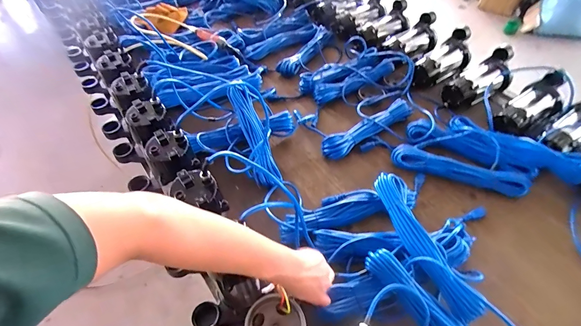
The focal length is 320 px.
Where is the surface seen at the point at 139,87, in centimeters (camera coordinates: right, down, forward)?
(-37.7, -18.8, 80.4)

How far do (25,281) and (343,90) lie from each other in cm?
103.3

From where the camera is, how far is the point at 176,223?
0.343 meters

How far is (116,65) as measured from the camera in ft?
2.835

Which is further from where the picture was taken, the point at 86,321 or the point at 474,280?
the point at 86,321

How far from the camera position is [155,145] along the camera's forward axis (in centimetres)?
66.0

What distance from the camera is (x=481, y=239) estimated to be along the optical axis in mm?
783

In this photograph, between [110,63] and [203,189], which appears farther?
[110,63]

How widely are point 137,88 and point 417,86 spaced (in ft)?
3.084

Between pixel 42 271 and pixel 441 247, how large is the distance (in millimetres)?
685

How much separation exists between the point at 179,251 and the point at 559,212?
3.074ft

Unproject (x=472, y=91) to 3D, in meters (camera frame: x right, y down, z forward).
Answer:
(0.598, -0.234, 1.062)

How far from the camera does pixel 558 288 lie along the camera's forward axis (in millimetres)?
706

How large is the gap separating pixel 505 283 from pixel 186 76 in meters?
1.047

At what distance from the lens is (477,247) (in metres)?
0.771

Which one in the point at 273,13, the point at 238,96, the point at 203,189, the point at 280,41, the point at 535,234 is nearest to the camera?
the point at 203,189

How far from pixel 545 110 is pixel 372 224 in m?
0.717

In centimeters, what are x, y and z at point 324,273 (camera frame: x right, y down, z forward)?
(5.8, 18.8, 54.6)

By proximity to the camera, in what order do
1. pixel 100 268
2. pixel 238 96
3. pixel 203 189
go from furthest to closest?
1. pixel 238 96
2. pixel 203 189
3. pixel 100 268

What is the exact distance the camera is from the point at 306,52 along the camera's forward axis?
1.294m

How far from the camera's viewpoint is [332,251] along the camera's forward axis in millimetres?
728

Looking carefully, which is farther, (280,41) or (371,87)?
(280,41)

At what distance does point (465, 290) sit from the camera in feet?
1.981
